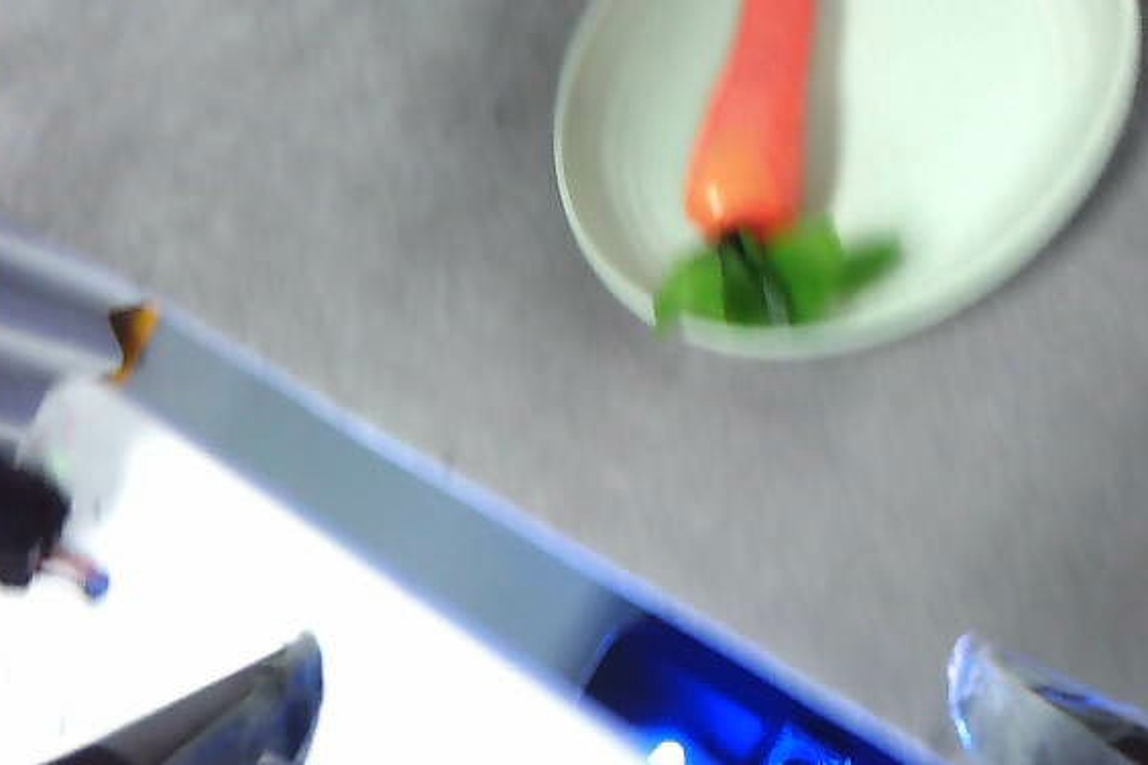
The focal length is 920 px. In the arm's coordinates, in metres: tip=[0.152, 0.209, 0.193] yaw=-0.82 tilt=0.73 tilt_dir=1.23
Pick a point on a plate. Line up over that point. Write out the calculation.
Plate: pixel (965, 121)
Spot straight below the gripper: (853, 702)
Gap right in the image ≈ 0.051 m
Gap up in the image ≈ 0.193 m
Image right, in the arm's axes = (cos(yaw), sin(yaw)) = (cos(-0.82), sin(-0.82)) = (0.682, -0.731)
Image up, in the arm's axes = (-sin(yaw), cos(yaw)) = (0.731, 0.682)
Move = gap right × image right + gap up × image up = 0.051 × (0.682, -0.731) + 0.193 × (0.731, 0.682) = (0.176, 0.094) m
Target = tip + move = (0.152, 0.209) + (0.176, 0.094) = (0.328, 0.303) m
Length of the move = √(0.176² + 0.094²) = 0.200 m
Lined up before moving (within 0.02 m)? 0.200 ≥ 0.02, so no
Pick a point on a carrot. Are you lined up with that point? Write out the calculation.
Carrot: pixel (748, 153)
Spot straight below the gripper: (853, 702)
Gap right in the image ≈ -0.017 m
Gap up in the image ≈ 0.174 m
Image right, in the arm's axes = (cos(yaw), sin(yaw)) = (cos(-0.82), sin(-0.82)) = (0.682, -0.731)
Image up, in the arm's axes = (-sin(yaw), cos(yaw)) = (0.731, 0.682)
Move = gap right × image right + gap up × image up = -0.017 × (0.682, -0.731) + 0.174 × (0.731, 0.682) = (0.116, 0.131) m
Target = tip + move = (0.152, 0.209) + (0.116, 0.131) = (0.268, 0.340) m
Length of the move = √(0.116² + 0.131²) = 0.175 m
Lined up (within 0.02 m)? 0.175 ≥ 0.02, so no
